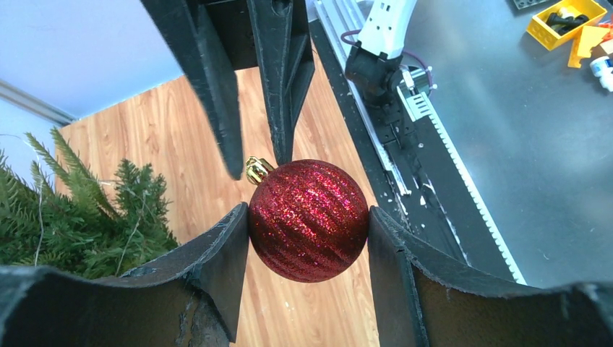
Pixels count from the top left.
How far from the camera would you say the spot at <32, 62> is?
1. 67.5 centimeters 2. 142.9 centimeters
1.
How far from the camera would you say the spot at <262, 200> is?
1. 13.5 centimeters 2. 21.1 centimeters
1.
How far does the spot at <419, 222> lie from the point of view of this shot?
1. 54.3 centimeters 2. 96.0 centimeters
1.
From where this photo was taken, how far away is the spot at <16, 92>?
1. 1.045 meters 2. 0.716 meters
2.
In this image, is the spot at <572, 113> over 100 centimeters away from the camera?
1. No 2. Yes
1.
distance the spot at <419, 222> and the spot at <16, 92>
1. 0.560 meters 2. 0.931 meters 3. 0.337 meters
2.
